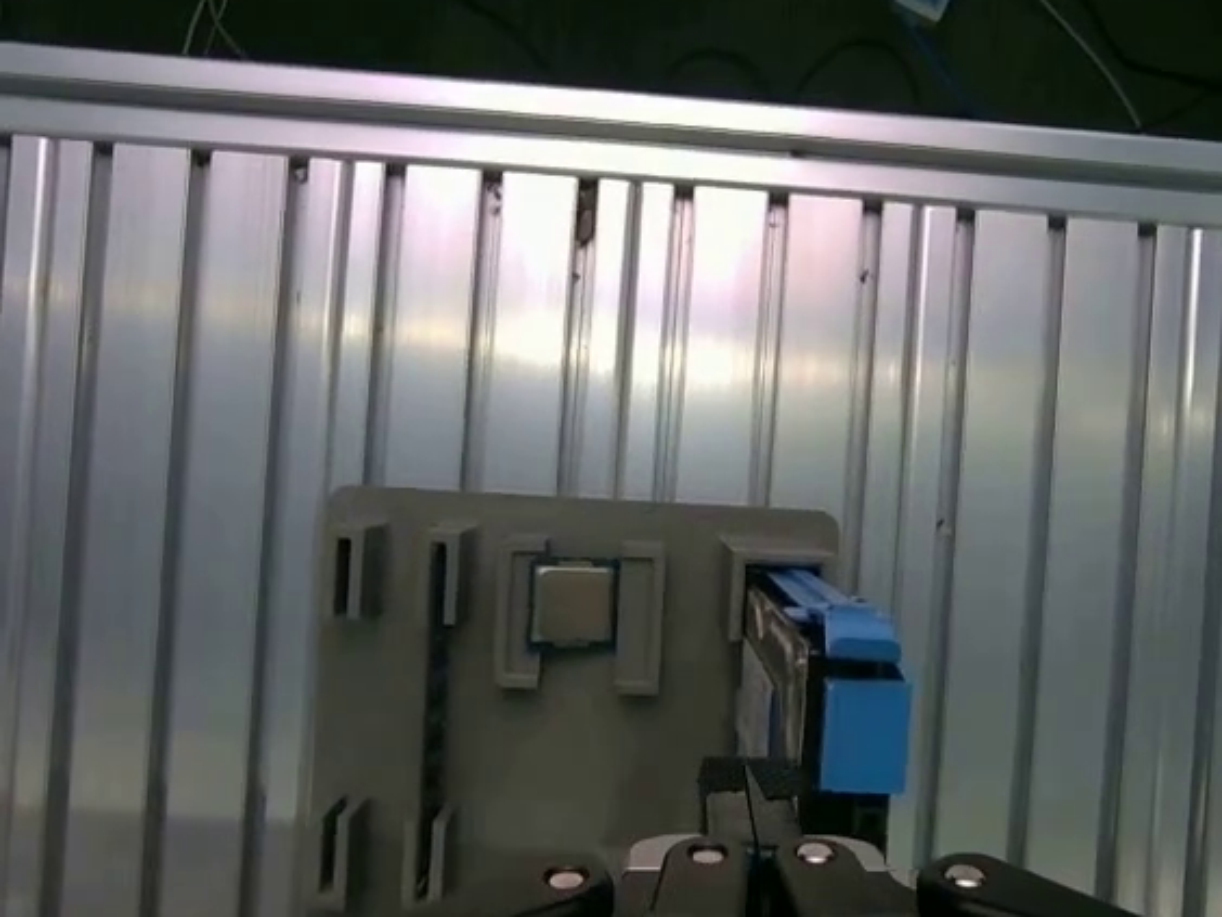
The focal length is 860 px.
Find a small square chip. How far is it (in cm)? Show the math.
Position in the image: (575, 608)
Edges: (570, 647), (575, 561)
Size in pixels = √((575 − 570)² + (647 − 561)²) = 86 px
Actual size ≈ 3.4 cm
Distance from the camera = focal length × actual size / size in pixels = 860 × 3.4 / 86 = 34.0 cm
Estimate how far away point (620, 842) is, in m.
0.35
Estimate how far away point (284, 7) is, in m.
1.19
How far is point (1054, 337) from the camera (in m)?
0.37
